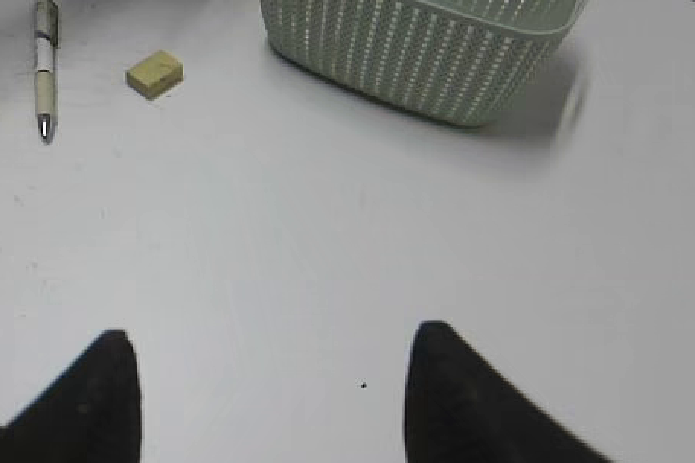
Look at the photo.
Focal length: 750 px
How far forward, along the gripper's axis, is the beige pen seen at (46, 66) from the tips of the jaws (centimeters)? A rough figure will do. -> 38
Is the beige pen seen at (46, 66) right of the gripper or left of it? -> left
